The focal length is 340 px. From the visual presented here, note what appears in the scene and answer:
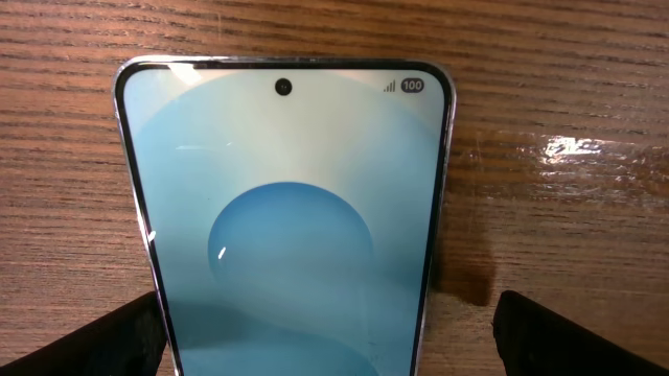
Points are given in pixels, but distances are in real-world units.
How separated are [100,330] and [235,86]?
5.7 centimetres

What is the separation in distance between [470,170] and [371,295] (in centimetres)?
4.0

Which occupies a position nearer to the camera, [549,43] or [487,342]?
[549,43]

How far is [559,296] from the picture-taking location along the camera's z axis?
100mm

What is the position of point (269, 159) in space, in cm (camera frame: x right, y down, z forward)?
(-1.4, -0.6, 7.2)

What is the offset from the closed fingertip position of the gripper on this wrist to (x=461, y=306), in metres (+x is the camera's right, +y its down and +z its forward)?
(0.039, 0.001, 0.005)

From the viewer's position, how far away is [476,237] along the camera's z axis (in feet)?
0.301

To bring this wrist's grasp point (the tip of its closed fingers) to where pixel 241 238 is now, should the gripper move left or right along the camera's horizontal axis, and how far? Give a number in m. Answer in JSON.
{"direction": "left", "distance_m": 0.020}

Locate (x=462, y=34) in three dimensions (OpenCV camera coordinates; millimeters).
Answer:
(28, -34, 73)

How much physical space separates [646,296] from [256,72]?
0.419ft

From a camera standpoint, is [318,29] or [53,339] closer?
[318,29]

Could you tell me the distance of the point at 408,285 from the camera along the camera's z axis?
0.284 feet

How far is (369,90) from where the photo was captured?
6.9 centimetres

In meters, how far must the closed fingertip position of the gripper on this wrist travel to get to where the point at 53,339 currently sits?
0.083

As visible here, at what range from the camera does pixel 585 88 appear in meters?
0.079

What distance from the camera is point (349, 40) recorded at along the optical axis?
0.073 meters

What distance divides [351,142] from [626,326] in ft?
0.356

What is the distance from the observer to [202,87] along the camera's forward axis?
6.7 centimetres

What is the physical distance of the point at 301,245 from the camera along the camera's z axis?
0.261ft

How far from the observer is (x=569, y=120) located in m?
0.081

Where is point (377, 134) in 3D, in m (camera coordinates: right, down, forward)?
(0.009, -0.012, 0.072)

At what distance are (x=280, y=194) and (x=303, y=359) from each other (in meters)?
0.049

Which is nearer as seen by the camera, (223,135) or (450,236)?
(223,135)

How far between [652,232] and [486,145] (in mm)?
57
